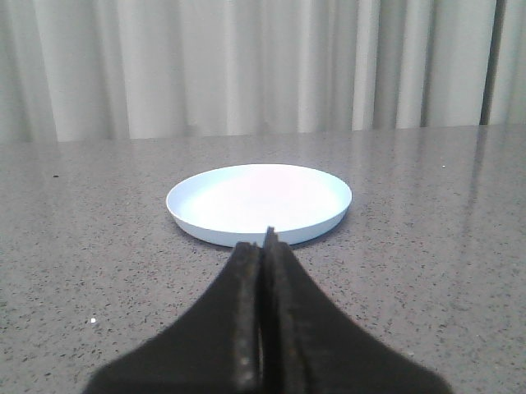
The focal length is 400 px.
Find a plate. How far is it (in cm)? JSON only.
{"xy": [260, 202], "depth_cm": 43.4}
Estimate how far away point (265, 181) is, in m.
0.483
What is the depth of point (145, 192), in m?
0.478
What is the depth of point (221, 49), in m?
0.708
